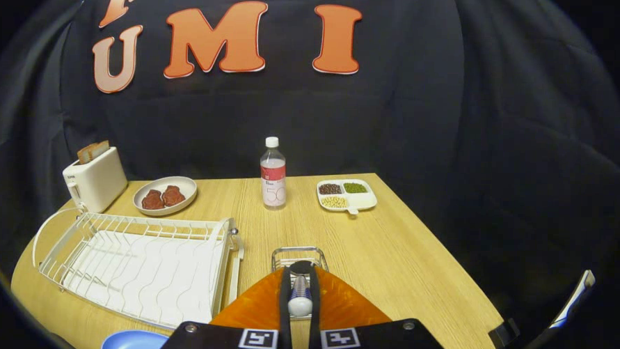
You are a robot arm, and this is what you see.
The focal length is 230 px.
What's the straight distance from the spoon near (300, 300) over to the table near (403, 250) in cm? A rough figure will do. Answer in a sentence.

The distance is about 38 cm.

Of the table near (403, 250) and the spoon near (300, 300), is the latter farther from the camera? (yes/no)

No

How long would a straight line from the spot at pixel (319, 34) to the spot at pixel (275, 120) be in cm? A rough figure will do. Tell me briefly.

Straight line: 35 cm.

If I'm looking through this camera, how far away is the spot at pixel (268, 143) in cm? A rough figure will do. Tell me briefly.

Maybe 48 cm.

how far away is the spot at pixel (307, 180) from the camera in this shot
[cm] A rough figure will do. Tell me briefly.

Somewhere near 69 cm.

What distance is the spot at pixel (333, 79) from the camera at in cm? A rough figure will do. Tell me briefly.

About 65 cm from the camera.

